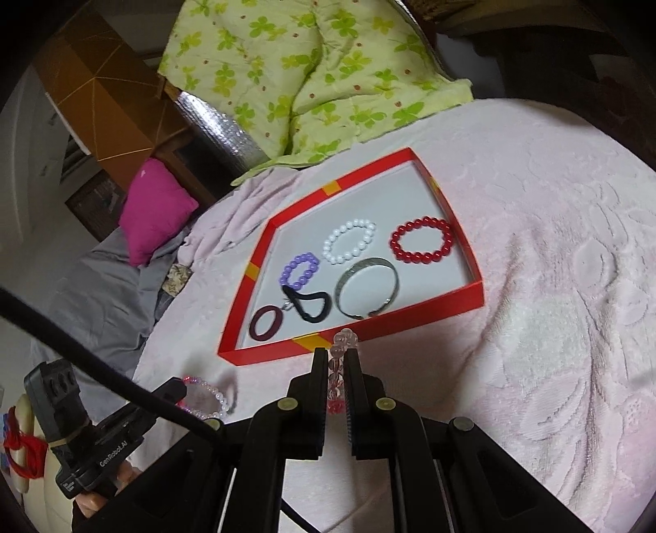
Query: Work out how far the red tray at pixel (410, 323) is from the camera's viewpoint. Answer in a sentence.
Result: The red tray at pixel (410, 323) lies at roughly 17.8 centimeters from the camera.
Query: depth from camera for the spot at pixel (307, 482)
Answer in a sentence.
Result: The spot at pixel (307, 482) appears at a camera distance of 14.9 centimeters.
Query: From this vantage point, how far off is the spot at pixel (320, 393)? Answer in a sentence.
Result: The depth of the spot at pixel (320, 393) is 8.5 centimeters.
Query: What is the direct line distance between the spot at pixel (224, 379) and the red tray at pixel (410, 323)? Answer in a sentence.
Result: The estimated distance from the red tray at pixel (410, 323) to the spot at pixel (224, 379) is 23.3 centimeters.
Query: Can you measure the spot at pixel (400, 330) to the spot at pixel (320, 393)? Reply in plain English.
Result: Straight-line distance, the spot at pixel (400, 330) to the spot at pixel (320, 393): 11.6 centimeters.
